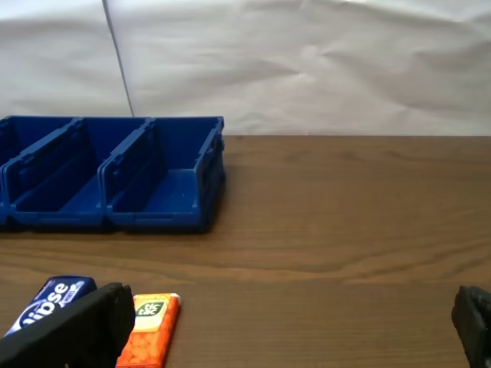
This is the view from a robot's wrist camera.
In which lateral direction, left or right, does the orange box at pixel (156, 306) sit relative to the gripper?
left
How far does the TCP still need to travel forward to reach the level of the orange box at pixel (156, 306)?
11.8 centimetres
